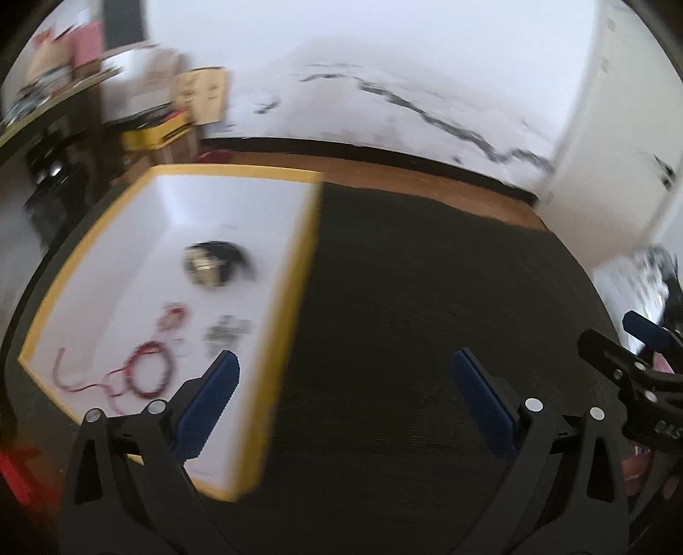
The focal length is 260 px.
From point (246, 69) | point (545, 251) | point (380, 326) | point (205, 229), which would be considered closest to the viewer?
point (380, 326)

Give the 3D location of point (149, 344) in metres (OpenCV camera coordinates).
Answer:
(-0.216, 0.076, 0.227)

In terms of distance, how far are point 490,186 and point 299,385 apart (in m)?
1.886

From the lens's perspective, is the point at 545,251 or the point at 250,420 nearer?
the point at 250,420

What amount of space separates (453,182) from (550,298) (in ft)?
4.687

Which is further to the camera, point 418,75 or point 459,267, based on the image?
point 418,75

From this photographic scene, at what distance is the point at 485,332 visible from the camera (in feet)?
0.997

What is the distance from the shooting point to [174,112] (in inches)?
37.16

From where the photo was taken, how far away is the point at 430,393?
0.247 metres

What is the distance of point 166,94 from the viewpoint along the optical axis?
938 millimetres

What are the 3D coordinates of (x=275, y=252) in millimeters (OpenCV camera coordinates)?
(-88, -31, 337)

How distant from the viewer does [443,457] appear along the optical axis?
0.660 feet

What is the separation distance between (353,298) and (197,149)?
59.21 inches

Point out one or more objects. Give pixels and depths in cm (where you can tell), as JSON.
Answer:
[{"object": "dark counter", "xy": [427, 299], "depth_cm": 32.8}, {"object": "yellow-rimmed box", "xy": [295, 273]}]

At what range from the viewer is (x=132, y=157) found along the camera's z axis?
0.872 meters

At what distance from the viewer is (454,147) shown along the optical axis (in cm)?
141.3

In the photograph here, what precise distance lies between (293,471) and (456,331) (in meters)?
0.244

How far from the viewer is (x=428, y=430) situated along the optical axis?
0.221 m
